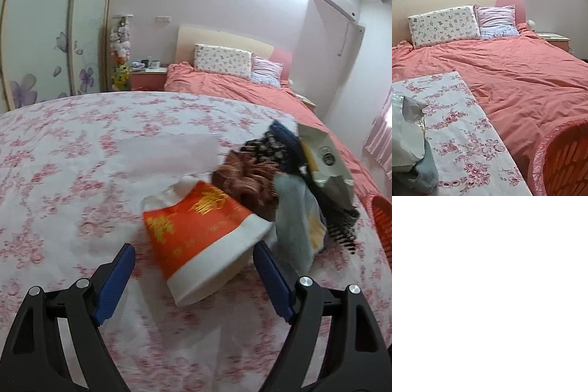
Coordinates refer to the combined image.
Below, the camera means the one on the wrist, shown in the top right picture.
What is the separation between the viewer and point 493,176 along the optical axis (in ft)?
0.778

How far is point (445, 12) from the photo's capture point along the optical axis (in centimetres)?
219.6

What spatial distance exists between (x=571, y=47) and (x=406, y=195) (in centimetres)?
324.9

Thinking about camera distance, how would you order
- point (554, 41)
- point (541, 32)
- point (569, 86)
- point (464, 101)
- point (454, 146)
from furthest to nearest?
point (541, 32)
point (554, 41)
point (569, 86)
point (464, 101)
point (454, 146)

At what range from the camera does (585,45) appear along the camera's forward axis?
123.23 inches

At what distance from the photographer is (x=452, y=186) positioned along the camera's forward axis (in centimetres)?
22.3

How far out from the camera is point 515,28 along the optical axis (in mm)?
2442

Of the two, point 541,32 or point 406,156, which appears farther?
point 541,32

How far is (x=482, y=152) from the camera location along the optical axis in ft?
0.904

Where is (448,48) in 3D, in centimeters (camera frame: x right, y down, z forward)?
(-35.7, -46.3, 200.3)

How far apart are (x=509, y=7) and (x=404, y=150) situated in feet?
8.305

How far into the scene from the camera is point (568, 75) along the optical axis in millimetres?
1319

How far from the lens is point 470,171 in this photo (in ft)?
0.799

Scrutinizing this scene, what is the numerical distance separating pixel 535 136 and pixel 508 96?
1.102 ft

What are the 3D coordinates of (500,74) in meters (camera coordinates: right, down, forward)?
(0.062, -0.144, 1.349)

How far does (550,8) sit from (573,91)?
6.742 ft

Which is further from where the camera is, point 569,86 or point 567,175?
point 569,86
